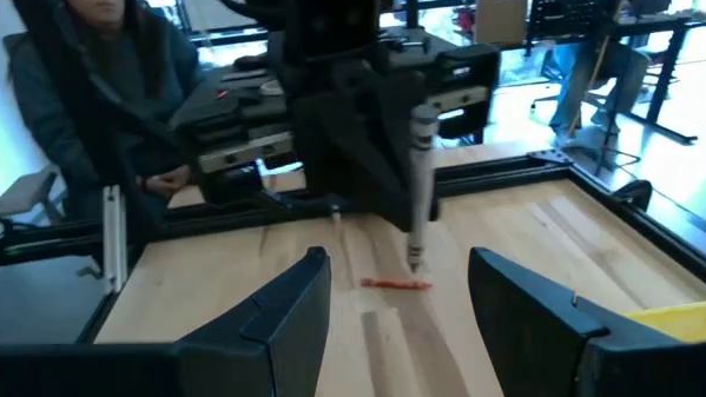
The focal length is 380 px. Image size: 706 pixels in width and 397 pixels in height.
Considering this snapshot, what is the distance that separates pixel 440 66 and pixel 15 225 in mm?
753

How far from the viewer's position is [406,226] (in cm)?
16.5

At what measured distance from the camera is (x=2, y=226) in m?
0.63

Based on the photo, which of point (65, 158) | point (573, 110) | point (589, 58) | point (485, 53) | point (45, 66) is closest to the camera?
point (485, 53)

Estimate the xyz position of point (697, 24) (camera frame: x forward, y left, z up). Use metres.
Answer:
(2.208, -2.088, 1.059)

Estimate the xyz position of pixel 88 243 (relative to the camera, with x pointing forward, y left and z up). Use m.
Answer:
(0.611, 0.413, -0.070)

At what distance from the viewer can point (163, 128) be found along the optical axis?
567 mm

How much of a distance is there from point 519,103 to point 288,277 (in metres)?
3.66

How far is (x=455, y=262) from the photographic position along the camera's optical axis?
0.51 meters

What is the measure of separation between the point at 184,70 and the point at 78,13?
0.968 ft

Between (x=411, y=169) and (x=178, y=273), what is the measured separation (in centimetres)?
50.4

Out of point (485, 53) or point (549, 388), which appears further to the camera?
point (485, 53)

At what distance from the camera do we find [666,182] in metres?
2.17

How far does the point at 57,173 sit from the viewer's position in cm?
122.3

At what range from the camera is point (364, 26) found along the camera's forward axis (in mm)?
203

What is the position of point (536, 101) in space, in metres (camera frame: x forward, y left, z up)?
(3.241, -1.600, 0.841)

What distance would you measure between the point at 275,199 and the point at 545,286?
0.57 m

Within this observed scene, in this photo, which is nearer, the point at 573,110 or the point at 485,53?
the point at 485,53

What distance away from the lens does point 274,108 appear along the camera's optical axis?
209mm

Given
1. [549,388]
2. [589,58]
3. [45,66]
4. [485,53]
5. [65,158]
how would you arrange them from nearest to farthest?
1. [549,388]
2. [485,53]
3. [45,66]
4. [65,158]
5. [589,58]

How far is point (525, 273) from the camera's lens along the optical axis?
0.09 m

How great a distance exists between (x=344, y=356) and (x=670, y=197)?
95.56 inches

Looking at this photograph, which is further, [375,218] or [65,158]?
[65,158]
